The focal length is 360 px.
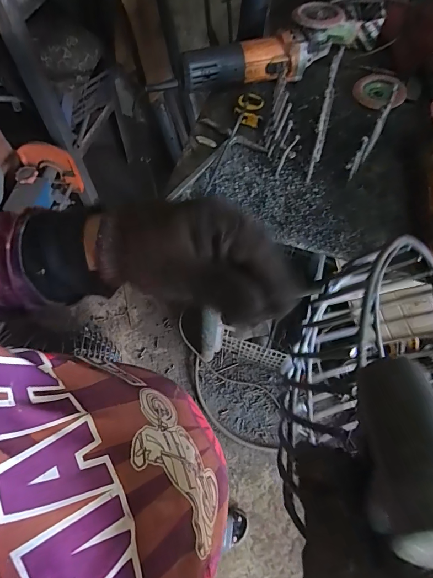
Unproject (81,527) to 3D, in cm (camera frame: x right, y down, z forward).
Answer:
(-8.0, 14.1, 21.1)

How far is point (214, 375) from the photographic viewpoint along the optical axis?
51.27 inches

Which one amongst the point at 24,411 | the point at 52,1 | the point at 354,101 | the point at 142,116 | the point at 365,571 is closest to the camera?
the point at 365,571

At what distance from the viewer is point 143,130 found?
1633 mm

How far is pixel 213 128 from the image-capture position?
1.925 ft

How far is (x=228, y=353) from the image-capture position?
131.5 centimetres

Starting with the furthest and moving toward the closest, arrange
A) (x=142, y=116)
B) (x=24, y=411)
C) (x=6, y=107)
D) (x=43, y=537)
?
(x=142, y=116) → (x=6, y=107) → (x=24, y=411) → (x=43, y=537)

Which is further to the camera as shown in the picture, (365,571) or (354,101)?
(354,101)

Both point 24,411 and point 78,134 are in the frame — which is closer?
point 24,411

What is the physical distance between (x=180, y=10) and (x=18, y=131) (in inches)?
29.10

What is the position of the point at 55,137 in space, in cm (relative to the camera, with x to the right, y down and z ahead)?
(-57.6, -54.2, 128.3)

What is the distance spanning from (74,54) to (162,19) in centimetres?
33.0

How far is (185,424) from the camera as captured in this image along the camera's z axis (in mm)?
321

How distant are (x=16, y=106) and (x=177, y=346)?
3.458ft

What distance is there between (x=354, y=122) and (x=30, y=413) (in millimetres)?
643

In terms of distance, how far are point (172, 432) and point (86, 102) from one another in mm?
1321

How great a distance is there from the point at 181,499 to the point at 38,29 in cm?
145.8

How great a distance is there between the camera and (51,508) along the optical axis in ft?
0.675

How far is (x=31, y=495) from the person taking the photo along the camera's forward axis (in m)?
0.201

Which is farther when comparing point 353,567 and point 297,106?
point 297,106

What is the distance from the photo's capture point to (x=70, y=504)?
8.41 inches

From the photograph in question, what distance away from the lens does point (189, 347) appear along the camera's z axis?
1.349 meters

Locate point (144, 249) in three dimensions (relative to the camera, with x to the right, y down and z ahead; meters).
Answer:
(-0.049, -0.026, 0.243)
